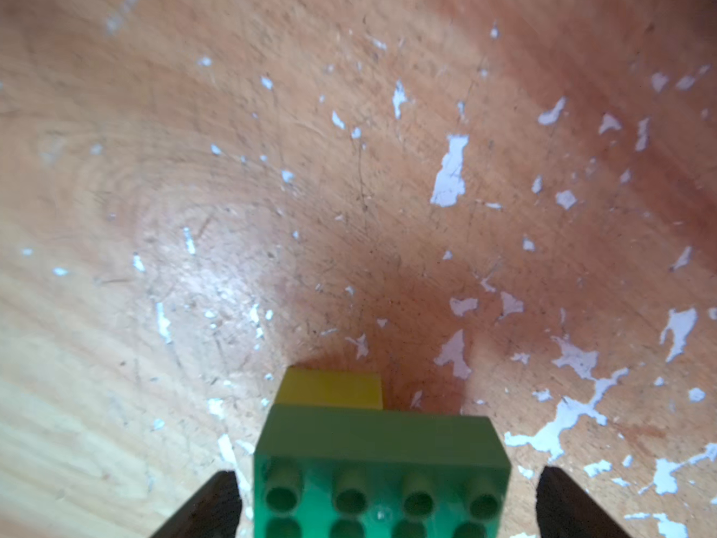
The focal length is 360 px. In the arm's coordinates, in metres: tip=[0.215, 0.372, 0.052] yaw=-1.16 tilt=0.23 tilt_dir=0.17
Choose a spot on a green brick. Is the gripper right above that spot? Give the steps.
Green brick: at (381, 504)
Where the gripper would land: (393, 490)
Offset right in the picture ≈ -0.003 m
Offset up in the picture ≈ 0.003 m
Picture right, in the arm's axes = (cos(yaw), sin(yaw)) = (cos(-1.16), sin(-1.16)) = (0.399, -0.917)
Picture up, in the arm's axes = (-sin(yaw), cos(yaw)) = (0.917, 0.399)
Move = offset right × picture right + offset up × picture up = -0.003 × (0.399, -0.917) + 0.003 × (0.917, 0.399) = (0.002, 0.004) m
Goal = tip + move = (0.215, 0.372) + (0.002, 0.004) = (0.217, 0.376) m
Length of the move = √(0.002² + 0.004²) = 0.004 m
Lined up (within 0.02 m)? 0.004 < 0.02, so yes
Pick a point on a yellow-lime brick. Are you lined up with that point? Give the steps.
Yellow-lime brick: at (332, 388)
Where the gripper would land: (393, 490)
Offset right in the picture ≈ -0.018 m
Offset up in the picture ≈ 0.016 m
Picture right, in the arm's axes = (cos(yaw), sin(yaw)) = (cos(-1.16), sin(-1.16)) = (0.399, -0.917)
Picture up, in the arm's axes = (-sin(yaw), cos(yaw)) = (0.917, 0.399)
Move = offset right × picture right + offset up × picture up = -0.018 × (0.399, -0.917) + 0.016 × (0.917, 0.399) = (0.007, 0.023) m
Goal = tip + move = (0.215, 0.372) + (0.007, 0.023) = (0.222, 0.395) m
Length of the move = √(0.007² + 0.023²) = 0.024 m
Lined up (within 0.02 m)? 0.024 ≥ 0.02, so no
